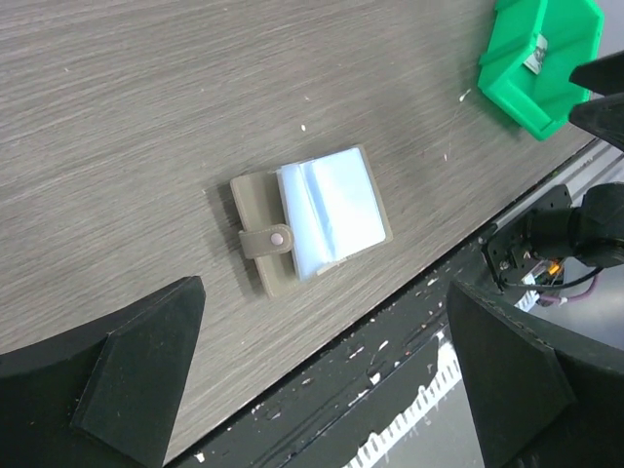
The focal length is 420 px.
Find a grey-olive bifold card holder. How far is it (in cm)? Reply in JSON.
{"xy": [309, 204], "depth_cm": 37.9}
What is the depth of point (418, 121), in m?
0.474
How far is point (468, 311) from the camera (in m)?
0.128
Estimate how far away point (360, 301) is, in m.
0.421
